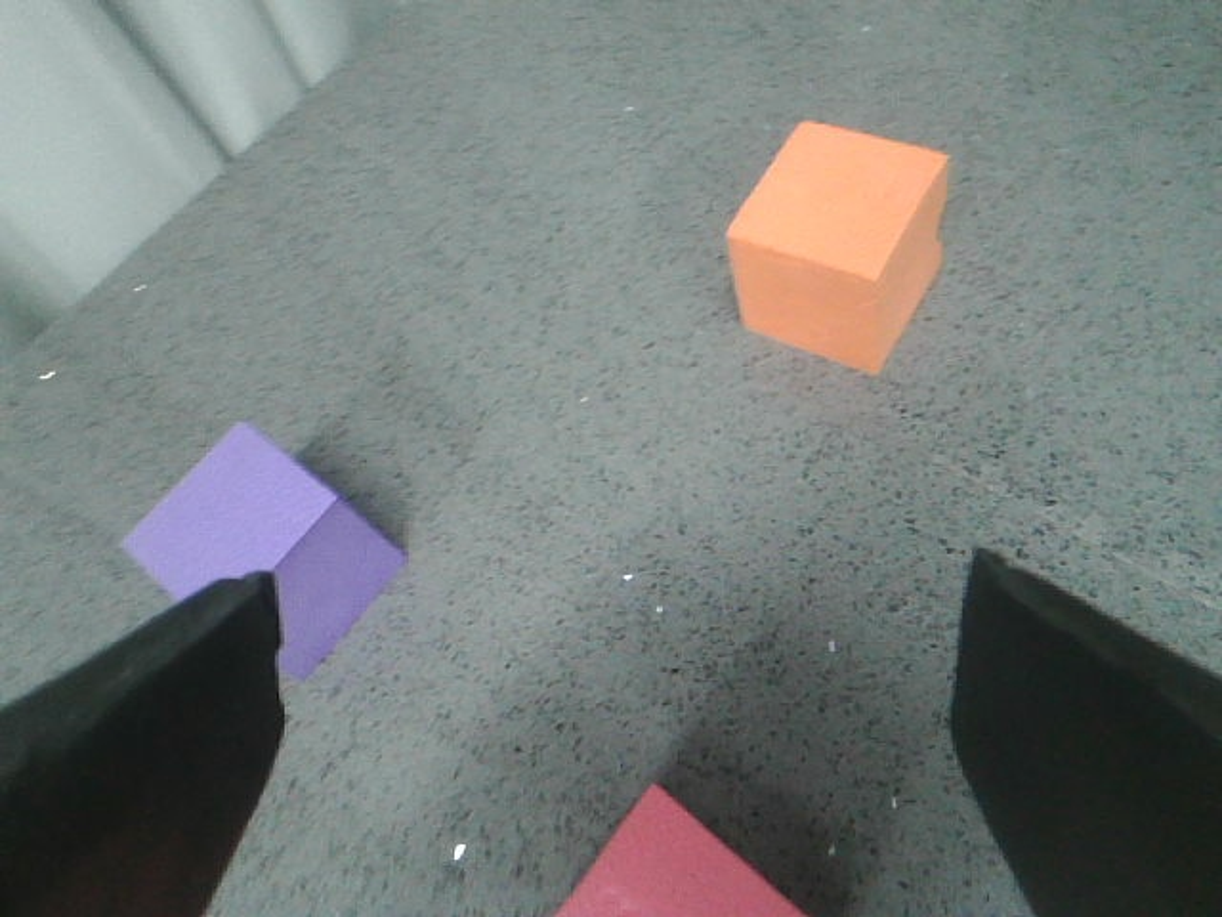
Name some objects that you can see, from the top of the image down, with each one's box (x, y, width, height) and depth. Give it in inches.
orange cube: [727, 122, 222, 252], 12.9 in
purple cube: [124, 424, 281, 254], 13.2 in
red cube: [558, 785, 246, 132], 9.8 in

